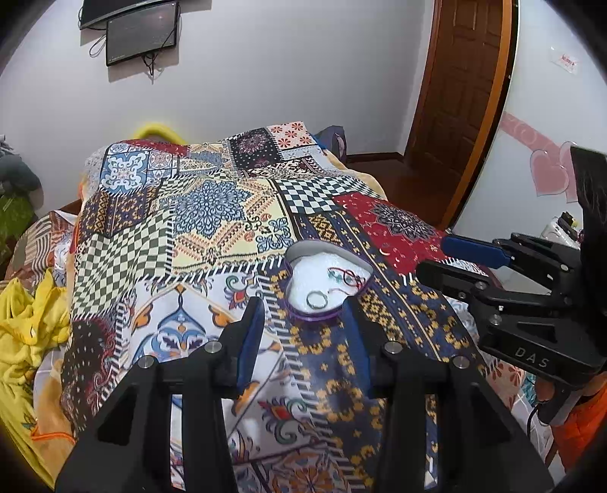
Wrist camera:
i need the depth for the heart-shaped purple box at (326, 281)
Around 9.7 inches.
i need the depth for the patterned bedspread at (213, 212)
Around 12.5 inches.
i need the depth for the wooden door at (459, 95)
Around 47.5 inches.
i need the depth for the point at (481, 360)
Around 7.1 inches.
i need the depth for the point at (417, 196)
Around 65.5 inches.
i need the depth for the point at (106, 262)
Around 11.3 inches.
